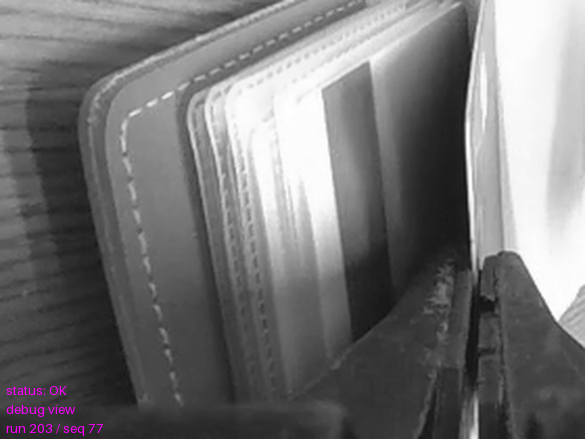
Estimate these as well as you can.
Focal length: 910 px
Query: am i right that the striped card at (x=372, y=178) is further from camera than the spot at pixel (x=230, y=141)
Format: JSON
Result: {"answer": true}
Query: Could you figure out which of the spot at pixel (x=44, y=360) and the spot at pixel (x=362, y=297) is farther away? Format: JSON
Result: {"answer": "spot at pixel (x=362, y=297)"}
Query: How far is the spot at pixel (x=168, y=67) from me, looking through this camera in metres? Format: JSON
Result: {"answer_m": 0.099}
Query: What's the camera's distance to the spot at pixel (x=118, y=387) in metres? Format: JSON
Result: {"answer_m": 0.114}
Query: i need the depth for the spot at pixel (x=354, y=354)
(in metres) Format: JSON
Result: {"answer_m": 0.099}
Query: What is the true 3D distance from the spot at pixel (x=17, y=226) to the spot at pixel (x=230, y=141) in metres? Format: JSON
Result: {"answer_m": 0.023}
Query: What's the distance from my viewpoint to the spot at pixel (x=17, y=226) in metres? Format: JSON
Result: {"answer_m": 0.099}
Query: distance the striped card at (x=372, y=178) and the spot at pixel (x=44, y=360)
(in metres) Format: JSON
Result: {"answer_m": 0.047}
